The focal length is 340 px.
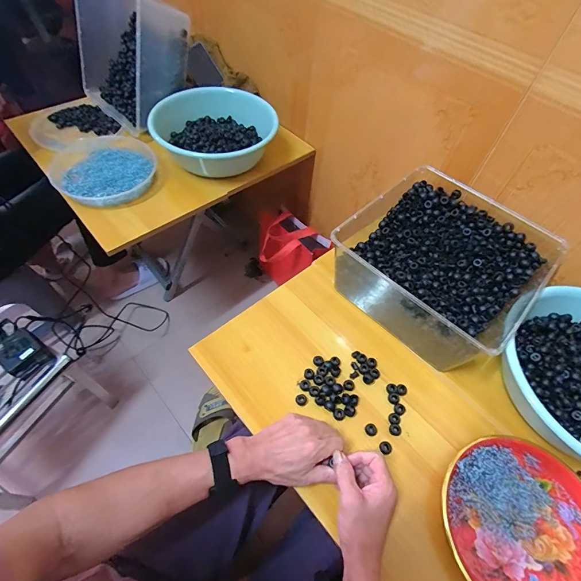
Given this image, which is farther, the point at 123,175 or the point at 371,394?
the point at 123,175

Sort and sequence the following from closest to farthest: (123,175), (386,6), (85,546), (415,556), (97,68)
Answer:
(85,546) → (415,556) → (386,6) → (123,175) → (97,68)

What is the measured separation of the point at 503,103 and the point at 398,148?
227mm

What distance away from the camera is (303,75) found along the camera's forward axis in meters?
0.85

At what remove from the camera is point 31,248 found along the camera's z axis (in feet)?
2.75

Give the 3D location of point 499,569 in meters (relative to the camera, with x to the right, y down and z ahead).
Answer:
(0.265, 0.355, 0.432)

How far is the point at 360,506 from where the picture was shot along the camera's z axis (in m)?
0.40

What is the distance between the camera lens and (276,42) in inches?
35.25

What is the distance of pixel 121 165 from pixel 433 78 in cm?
69.4

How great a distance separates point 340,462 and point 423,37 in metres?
0.71

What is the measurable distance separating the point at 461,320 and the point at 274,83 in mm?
797

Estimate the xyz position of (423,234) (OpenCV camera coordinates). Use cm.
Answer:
(25.6, -10.8, 65.3)

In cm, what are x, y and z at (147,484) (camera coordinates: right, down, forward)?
(-16.4, 22.1, 38.8)

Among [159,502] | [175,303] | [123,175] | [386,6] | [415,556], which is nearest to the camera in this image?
[159,502]

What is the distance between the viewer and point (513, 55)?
51.9 centimetres

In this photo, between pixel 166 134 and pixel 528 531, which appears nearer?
pixel 528 531

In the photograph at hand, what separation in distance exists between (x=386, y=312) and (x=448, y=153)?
0.35m

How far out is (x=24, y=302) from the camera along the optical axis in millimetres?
932

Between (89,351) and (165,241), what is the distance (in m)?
0.44

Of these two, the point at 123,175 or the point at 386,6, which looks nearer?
the point at 386,6

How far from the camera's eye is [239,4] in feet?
3.01

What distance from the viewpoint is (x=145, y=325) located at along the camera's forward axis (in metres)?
1.09

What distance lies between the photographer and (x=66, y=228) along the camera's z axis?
121.6 centimetres
